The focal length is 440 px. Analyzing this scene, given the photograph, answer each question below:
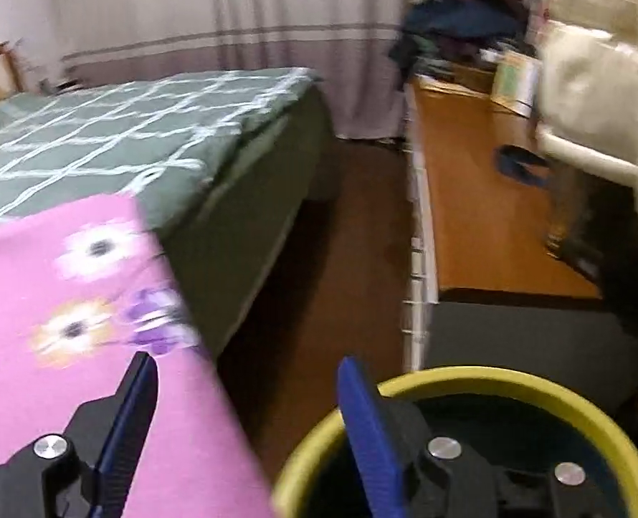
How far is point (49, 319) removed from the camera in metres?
0.249

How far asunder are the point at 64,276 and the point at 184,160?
70.4 centimetres

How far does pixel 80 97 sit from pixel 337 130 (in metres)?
1.619

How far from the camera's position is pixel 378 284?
63.28 inches

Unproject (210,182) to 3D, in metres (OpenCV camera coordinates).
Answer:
(-0.237, -0.170, 0.939)

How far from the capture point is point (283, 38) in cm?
260.0

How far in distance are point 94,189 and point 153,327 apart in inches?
29.64

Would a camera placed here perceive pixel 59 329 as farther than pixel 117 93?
No

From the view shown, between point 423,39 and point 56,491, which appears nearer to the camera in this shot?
point 56,491

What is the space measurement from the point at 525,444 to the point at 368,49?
269.8 centimetres

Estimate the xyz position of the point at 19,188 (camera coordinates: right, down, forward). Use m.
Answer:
(-0.765, -0.187, 0.937)

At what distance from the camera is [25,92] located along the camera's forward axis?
7.605 feet

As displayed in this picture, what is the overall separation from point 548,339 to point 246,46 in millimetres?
2705

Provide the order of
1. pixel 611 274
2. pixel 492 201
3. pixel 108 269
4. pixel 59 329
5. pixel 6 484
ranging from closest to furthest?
pixel 6 484
pixel 59 329
pixel 108 269
pixel 611 274
pixel 492 201

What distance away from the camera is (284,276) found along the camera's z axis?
1.653m

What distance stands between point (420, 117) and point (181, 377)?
1.248 meters

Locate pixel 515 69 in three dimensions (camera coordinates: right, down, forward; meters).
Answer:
(0.717, -0.651, 1.341)

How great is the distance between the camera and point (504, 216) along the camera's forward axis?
0.729 meters

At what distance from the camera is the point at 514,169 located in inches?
34.20

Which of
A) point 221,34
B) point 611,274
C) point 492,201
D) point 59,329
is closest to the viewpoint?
point 59,329

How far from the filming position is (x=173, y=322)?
249 mm

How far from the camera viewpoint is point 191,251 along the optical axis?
2.708ft

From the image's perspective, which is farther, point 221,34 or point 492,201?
point 221,34
